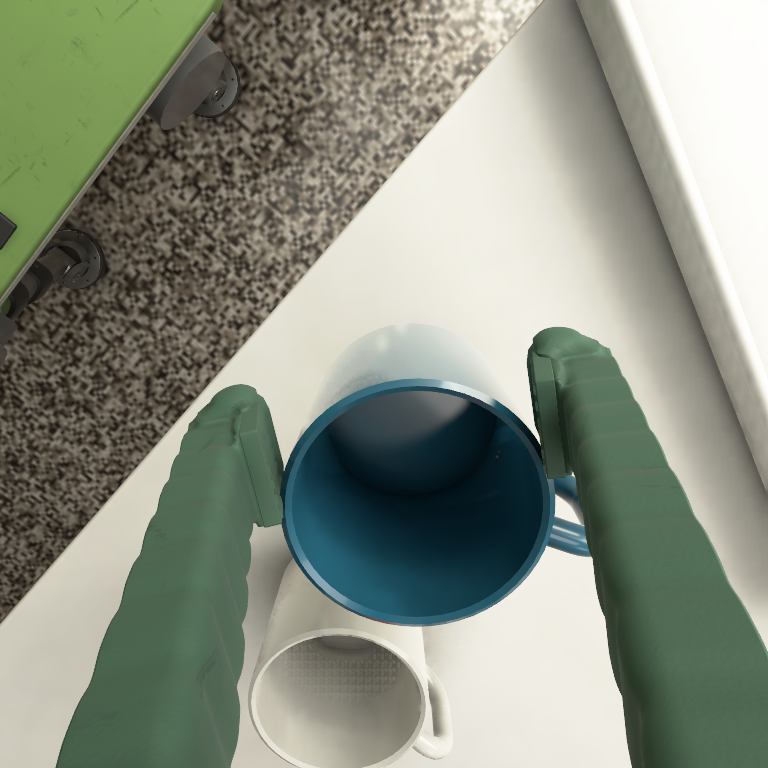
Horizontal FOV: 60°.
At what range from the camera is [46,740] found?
0.456 metres

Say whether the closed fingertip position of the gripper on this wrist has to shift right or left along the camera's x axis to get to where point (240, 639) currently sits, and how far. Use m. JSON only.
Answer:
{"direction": "left", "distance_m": 0.036}

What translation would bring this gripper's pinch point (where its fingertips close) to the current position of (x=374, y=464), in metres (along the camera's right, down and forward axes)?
(-0.011, 0.027, 0.075)

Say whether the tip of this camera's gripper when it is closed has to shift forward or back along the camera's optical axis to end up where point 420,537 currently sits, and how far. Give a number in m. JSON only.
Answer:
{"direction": "forward", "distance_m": 0.043}

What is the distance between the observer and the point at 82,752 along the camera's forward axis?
0.089m

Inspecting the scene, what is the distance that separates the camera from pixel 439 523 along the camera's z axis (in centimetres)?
28.4

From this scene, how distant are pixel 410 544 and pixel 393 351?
84 millimetres

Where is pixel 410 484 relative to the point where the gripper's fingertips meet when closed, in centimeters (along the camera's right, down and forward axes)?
(0.6, 3.6, 7.8)

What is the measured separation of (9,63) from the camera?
1.754ft

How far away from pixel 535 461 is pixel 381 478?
0.373 feet

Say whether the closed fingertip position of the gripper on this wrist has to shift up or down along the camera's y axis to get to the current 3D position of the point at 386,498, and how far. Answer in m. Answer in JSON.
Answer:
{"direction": "down", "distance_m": 0.042}

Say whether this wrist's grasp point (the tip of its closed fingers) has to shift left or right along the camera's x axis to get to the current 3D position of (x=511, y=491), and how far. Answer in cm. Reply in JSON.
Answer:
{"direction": "right", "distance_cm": 4.3}

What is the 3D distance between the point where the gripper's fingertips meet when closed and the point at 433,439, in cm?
7.5

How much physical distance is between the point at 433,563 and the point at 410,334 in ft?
0.297

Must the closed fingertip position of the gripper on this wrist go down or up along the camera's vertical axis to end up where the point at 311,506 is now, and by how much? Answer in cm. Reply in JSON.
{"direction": "down", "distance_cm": 3.5}

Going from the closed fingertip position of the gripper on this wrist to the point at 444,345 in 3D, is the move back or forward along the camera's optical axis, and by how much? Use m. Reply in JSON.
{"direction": "forward", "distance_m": 0.021}

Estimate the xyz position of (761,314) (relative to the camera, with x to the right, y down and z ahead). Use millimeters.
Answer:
(204, -38, 359)

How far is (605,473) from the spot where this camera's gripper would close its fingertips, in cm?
10.5

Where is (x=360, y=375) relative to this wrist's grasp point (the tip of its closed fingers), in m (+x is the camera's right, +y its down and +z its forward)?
(-0.014, -0.014, -0.011)

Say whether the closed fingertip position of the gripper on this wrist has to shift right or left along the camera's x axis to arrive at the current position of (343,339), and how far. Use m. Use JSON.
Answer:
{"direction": "left", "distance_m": 0.029}
